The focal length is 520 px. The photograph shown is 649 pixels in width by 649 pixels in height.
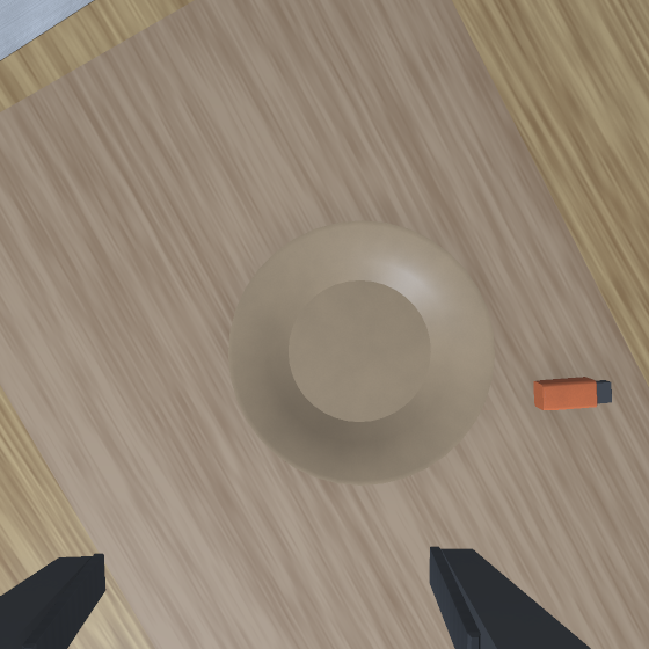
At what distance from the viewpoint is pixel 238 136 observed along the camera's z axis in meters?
0.336

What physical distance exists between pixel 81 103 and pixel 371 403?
27.3 centimetres

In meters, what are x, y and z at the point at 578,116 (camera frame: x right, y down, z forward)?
(0.165, -0.135, 0.335)

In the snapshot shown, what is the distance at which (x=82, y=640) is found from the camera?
362mm

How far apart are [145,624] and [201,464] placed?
12.1cm

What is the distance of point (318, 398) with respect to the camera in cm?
34.3

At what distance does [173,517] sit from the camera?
35.4cm

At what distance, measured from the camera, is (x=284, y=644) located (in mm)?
359

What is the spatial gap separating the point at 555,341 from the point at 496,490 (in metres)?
0.109

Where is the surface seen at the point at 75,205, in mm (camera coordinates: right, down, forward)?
(-164, -78, 340)

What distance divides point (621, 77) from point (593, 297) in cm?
14.3

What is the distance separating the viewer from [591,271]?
34.1cm

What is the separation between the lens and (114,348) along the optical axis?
0.346 m

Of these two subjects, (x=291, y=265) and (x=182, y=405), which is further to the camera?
(x=182, y=405)

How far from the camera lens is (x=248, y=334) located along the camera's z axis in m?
0.327

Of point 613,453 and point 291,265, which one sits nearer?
point 291,265
